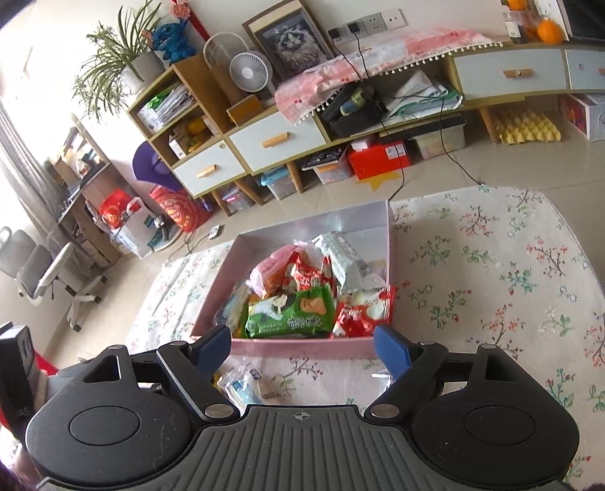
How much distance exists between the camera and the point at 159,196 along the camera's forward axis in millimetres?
1436

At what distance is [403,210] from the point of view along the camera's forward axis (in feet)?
1.257

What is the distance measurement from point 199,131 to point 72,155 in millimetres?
1455

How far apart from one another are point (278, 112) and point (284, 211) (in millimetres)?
436

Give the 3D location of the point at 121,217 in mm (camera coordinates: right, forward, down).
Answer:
(-1191, 1565, -285)

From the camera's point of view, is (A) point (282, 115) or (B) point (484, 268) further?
(A) point (282, 115)

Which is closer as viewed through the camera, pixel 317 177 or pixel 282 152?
pixel 282 152

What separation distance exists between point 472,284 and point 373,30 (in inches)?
43.56

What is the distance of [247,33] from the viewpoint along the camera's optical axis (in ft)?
2.931

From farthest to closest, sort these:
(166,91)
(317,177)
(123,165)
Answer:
1. (123,165)
2. (317,177)
3. (166,91)

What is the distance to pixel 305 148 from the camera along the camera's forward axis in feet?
3.428

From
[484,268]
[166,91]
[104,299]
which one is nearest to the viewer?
[484,268]

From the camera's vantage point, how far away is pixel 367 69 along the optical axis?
2.488ft

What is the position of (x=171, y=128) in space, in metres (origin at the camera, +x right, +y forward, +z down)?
(-0.646, 1.171, -0.652)

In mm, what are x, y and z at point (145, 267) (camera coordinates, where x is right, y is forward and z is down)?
(-1054, 1683, 43)

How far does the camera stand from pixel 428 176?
2.974 ft

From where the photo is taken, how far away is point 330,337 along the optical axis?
0.268 m

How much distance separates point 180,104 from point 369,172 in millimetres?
828

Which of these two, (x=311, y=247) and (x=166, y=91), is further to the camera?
(x=166, y=91)

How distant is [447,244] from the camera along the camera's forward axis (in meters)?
0.306

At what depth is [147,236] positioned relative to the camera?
1720 mm

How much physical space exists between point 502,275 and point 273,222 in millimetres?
1035

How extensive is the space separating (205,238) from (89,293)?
4.672ft
